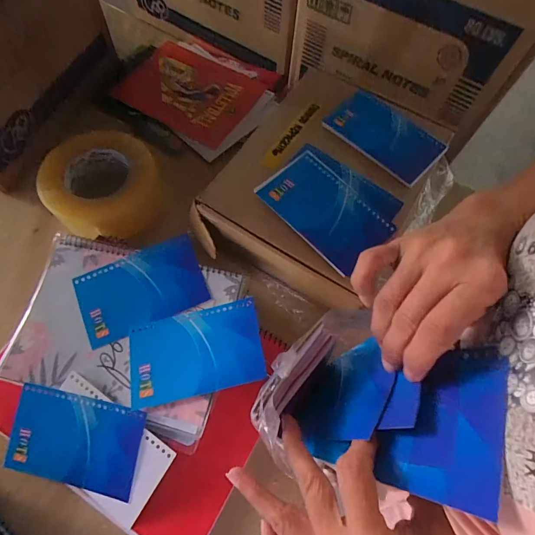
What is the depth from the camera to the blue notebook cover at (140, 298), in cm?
36.1
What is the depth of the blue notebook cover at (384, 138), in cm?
41.6
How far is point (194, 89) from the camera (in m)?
0.53
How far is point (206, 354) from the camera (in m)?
0.33
